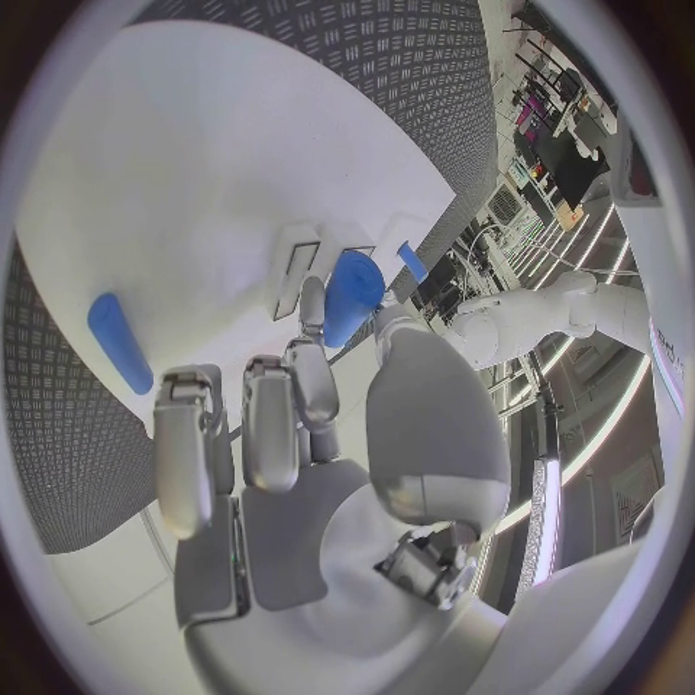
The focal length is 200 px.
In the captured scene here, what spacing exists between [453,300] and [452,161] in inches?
71.39

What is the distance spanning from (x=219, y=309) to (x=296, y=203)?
67 mm

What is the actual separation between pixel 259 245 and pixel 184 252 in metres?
0.039

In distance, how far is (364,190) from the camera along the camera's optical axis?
114 millimetres

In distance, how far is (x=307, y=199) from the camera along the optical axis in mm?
92

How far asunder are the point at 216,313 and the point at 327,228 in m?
0.082

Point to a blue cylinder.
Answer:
(116, 343)

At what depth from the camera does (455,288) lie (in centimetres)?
162.6

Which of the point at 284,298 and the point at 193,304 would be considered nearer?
the point at 193,304

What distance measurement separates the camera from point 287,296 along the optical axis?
122mm

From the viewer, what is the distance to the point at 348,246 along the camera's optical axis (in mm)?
118

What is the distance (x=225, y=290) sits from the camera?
97 millimetres

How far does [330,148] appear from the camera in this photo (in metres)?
0.076

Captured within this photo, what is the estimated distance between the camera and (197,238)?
65 mm

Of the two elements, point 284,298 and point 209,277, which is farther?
point 284,298

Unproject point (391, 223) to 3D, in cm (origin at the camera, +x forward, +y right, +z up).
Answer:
(17.2, 5.0, 9.6)

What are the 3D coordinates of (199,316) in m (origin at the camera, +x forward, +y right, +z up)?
(0.095, -0.082, 0.014)
